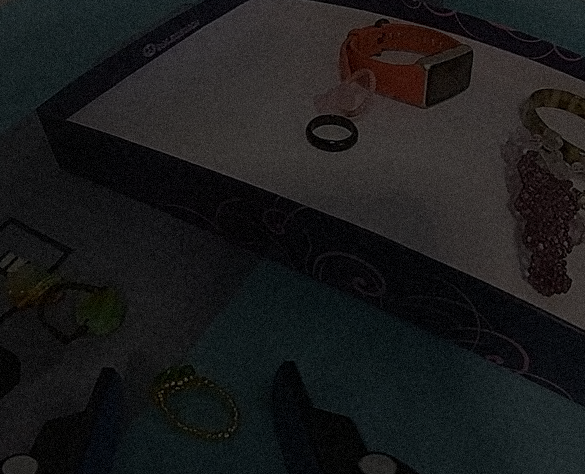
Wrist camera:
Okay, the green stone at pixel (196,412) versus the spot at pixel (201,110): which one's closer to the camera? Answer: the green stone at pixel (196,412)
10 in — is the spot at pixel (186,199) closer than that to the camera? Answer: yes
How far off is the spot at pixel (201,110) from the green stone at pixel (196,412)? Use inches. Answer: 5.7 in
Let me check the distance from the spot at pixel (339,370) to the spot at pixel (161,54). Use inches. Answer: 7.1 in
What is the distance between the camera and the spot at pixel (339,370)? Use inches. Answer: 5.1 in
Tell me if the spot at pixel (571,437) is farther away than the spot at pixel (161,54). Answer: no
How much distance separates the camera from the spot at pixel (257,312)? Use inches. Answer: 5.6 in
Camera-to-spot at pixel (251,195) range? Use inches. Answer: 5.3 in
